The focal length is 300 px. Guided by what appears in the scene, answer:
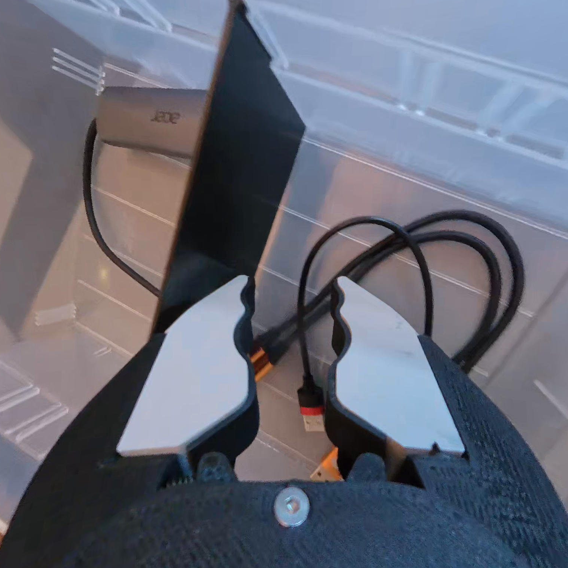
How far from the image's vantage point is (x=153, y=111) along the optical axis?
149mm

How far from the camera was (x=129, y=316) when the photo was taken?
0.214 m

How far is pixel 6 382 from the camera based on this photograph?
0.593 ft

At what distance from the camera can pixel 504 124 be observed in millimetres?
80

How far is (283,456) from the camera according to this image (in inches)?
7.51

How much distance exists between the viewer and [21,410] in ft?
0.553

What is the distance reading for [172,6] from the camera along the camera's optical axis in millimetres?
98

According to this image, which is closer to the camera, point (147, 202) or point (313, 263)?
point (313, 263)

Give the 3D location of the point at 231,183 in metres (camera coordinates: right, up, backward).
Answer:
(-0.018, 0.034, -0.109)

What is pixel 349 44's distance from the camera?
0.251 ft

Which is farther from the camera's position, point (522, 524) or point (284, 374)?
point (284, 374)

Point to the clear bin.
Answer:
(439, 106)

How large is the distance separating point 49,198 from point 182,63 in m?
0.149

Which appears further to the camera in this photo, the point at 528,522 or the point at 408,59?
the point at 408,59

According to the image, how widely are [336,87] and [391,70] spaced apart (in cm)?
2.4

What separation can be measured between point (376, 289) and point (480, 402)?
0.087m

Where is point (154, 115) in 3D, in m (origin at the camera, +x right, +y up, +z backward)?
(-0.060, 0.078, -0.149)

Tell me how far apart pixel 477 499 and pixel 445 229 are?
4.58 inches
